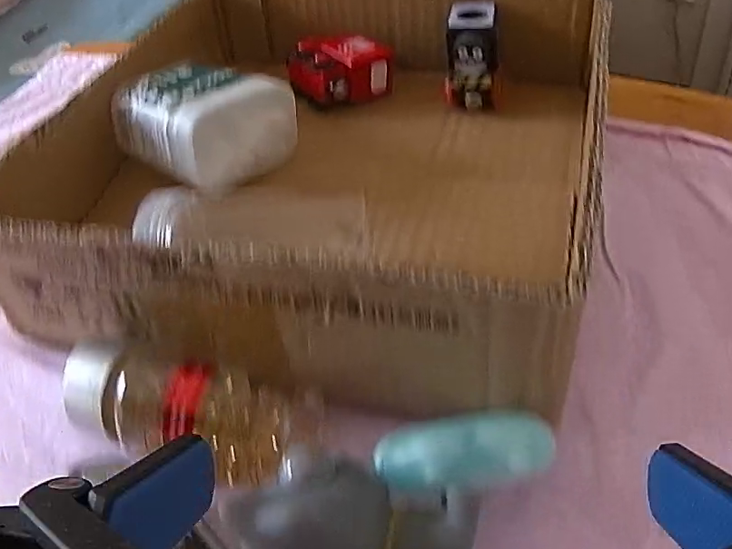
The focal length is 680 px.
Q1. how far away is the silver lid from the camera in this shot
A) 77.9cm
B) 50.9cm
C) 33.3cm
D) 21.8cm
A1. D

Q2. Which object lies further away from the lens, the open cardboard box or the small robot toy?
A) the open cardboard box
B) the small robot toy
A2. B

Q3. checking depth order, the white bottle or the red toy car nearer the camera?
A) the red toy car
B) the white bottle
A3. B

